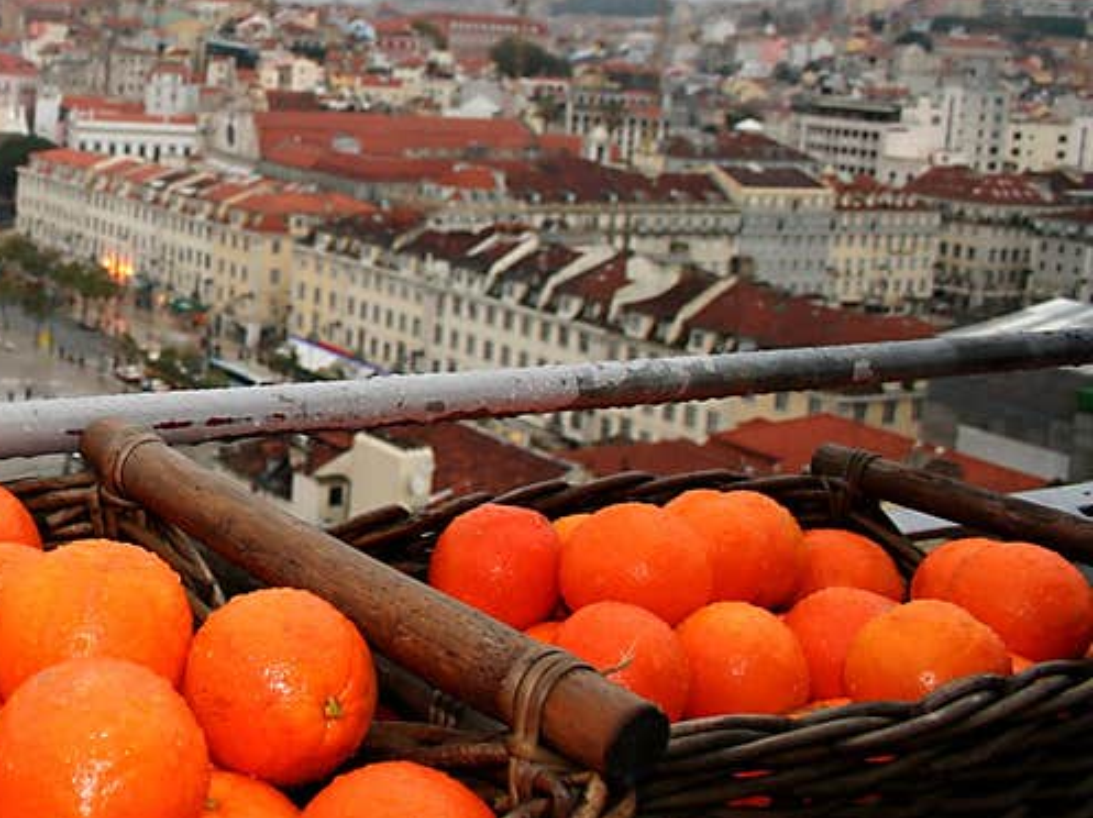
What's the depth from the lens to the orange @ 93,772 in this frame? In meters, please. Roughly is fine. 1.03 m
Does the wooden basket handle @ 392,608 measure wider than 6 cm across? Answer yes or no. no
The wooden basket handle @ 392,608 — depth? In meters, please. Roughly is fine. 1.04 m
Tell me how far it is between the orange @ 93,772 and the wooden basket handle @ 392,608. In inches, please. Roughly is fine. 5 in
